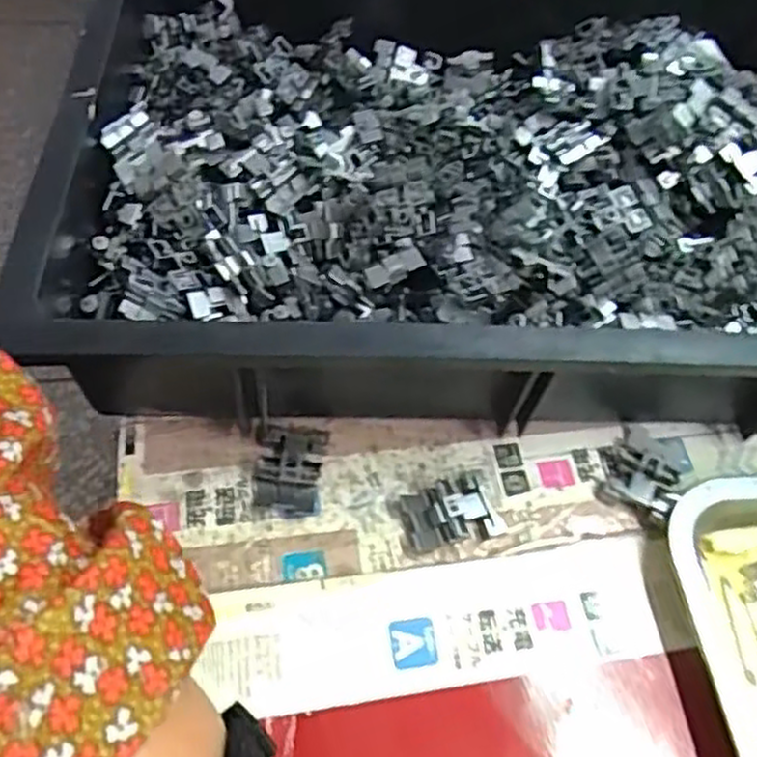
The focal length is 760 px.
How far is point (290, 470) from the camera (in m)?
0.355
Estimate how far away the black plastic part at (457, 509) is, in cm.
35.5
